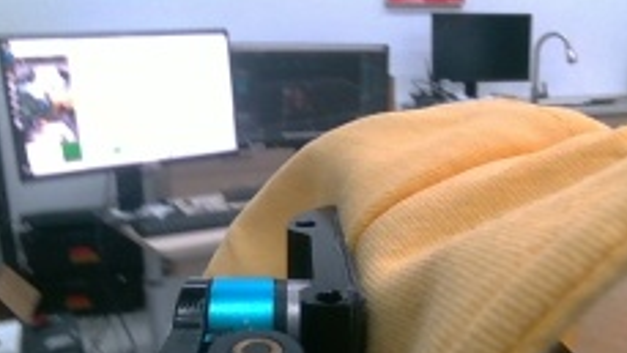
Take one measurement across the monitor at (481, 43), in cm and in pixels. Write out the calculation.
Physical span ≈ 35.3 cm
Opposite edges: (480, 80), (482, 15)
Apparent span = √((482 - 480)² + (80 - 15)²) = 65 px
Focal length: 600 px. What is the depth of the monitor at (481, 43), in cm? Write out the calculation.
Distance = focal length × physical span / apparent span = 600 × 35.3 / 65 = 325.8 cm
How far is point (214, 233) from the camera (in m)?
1.462
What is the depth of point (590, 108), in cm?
323.1
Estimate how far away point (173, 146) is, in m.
1.684
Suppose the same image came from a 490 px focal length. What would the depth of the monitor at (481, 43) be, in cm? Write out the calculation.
Distance = focal length × physical span / apparent span = 490 × 35.3 / 65 = 266.1 cm
